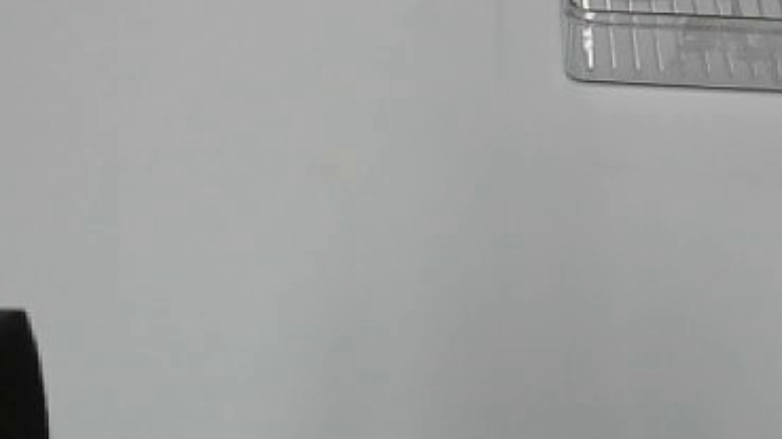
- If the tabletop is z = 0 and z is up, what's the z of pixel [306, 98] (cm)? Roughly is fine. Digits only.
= 0
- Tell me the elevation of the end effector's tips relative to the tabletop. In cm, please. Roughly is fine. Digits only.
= 24
